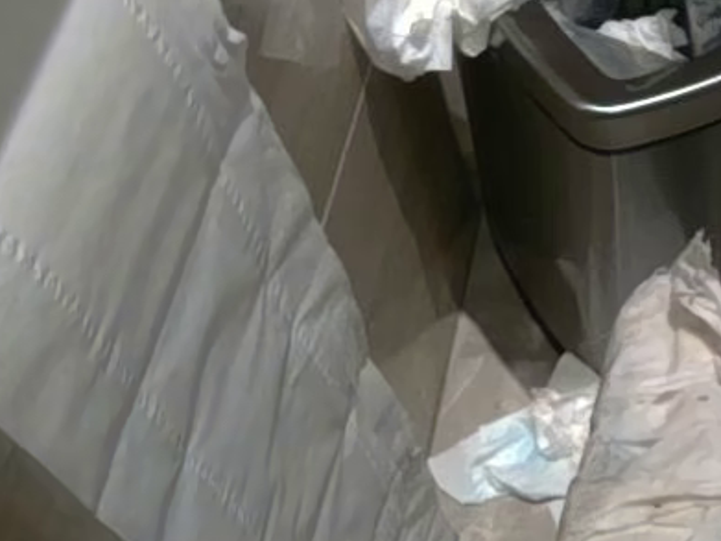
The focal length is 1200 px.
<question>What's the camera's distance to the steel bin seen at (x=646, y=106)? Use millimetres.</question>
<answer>The camera is 603 millimetres from the steel bin seen at (x=646, y=106).</answer>
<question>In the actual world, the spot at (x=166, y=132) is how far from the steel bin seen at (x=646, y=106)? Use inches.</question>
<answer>I'd say 16.1 inches.</answer>
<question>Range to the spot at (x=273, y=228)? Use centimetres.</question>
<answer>Roughly 30.0 centimetres.</answer>
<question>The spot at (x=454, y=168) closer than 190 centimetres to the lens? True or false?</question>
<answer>true</answer>
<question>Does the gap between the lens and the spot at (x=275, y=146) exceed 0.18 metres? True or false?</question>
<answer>true</answer>
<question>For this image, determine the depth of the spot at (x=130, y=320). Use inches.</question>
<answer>Approximately 9.3 inches.</answer>
